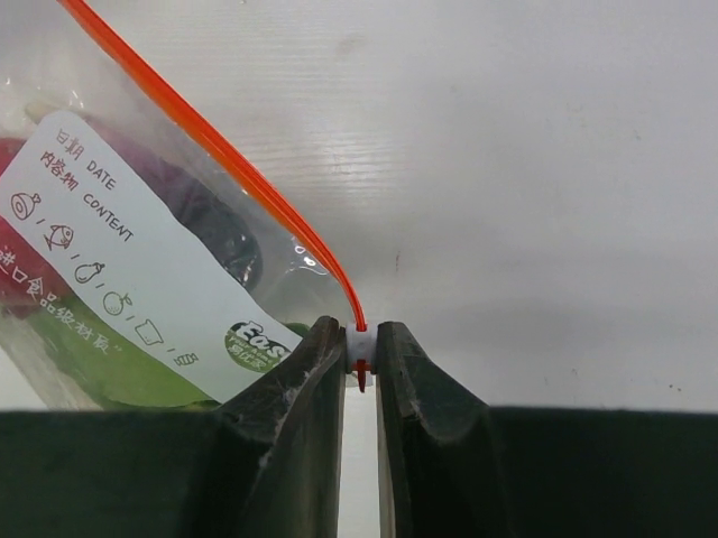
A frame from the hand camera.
From the lens, point (540, 34) is about 29.8 centimeters away.
Point (419, 28) is at a depth of 30.4 centimeters.
The camera sees point (696, 185) at a depth of 29.8 centimeters.
Comparing point (378, 445) with point (568, 296), the object at greater depth is point (568, 296).
